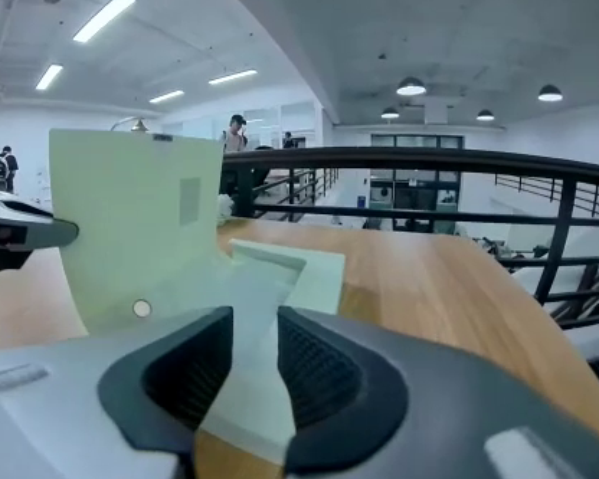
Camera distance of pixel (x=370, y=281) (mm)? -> 442
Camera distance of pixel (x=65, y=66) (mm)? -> 1970
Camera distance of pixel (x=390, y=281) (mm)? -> 441
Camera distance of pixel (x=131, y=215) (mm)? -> 234
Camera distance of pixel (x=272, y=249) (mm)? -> 447
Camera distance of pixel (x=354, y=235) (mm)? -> 686
